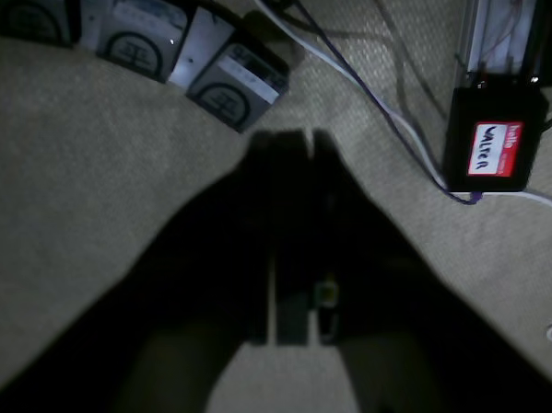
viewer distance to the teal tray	teal tray not found
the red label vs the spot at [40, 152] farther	the spot at [40, 152]
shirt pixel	no shirt visible
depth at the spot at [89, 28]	572 mm
